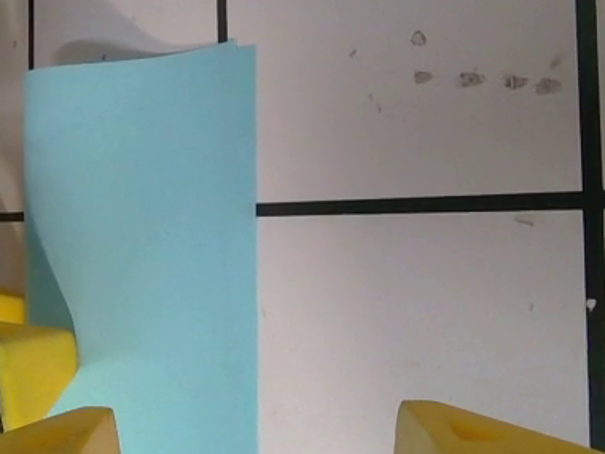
### The surface at x=499, y=290 is how far from the surface at x=465, y=378?
2.3 centimeters

### Please report the distance between the lens and the paper at x=153, y=233.
20.8 centimeters

### Farther one, the surface at x=499, y=290 or the surface at x=191, y=300?
the surface at x=191, y=300

### Along the viewing direction, how far away is the surface at x=53, y=429?
8.0 centimeters

### Farther one, the surface at x=406, y=101 or the surface at x=77, y=360?
the surface at x=77, y=360

### What's the range from the camera to the surface at x=465, y=378?
15.5 centimeters

